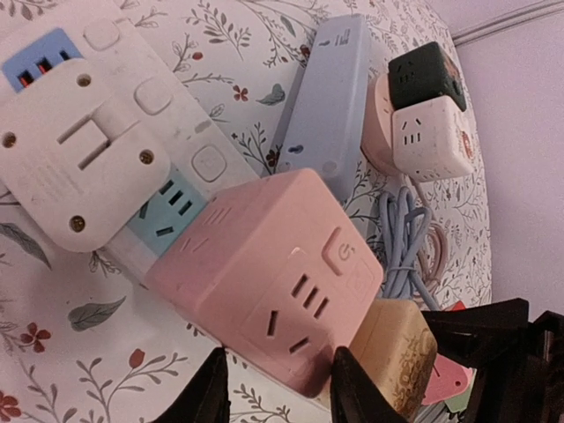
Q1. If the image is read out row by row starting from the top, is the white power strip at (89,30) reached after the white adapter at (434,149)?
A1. No.

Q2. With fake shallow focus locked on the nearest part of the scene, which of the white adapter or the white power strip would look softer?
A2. The white adapter.

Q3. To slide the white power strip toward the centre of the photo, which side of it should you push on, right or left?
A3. Left.

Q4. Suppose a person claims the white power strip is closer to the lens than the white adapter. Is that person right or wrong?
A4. Right.

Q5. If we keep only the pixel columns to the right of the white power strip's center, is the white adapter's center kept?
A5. Yes.

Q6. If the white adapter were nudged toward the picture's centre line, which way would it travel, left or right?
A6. Left.

